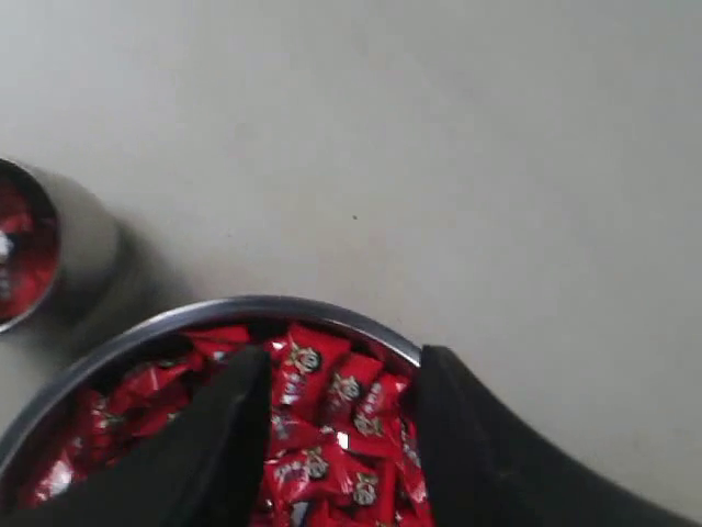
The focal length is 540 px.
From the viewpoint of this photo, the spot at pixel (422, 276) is 0.283m away.
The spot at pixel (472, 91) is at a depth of 0.296m.
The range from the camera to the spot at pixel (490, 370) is 0.283m.
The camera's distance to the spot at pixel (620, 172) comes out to 0.301m.
